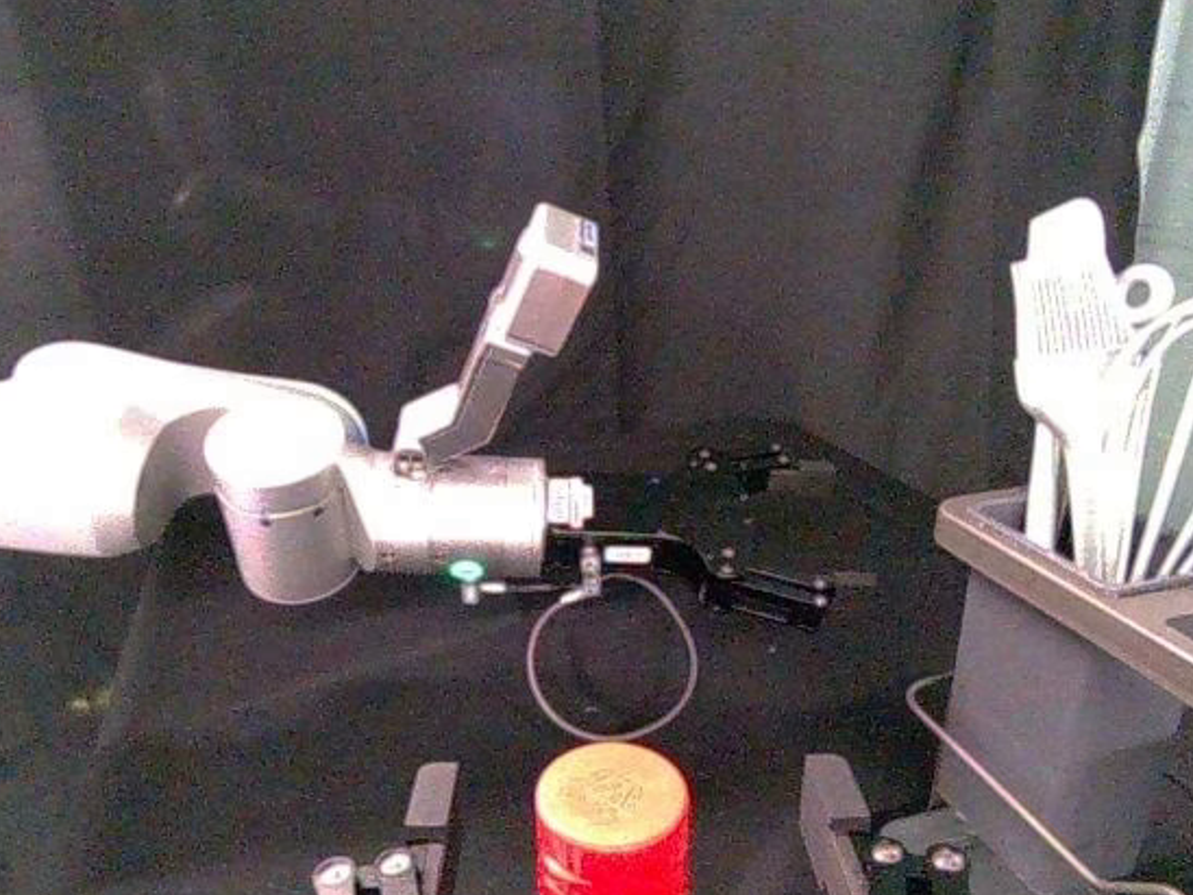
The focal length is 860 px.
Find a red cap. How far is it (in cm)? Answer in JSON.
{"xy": [610, 798], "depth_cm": 16.0}
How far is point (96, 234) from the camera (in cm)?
70.4
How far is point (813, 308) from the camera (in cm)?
84.5
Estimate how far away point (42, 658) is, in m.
0.817
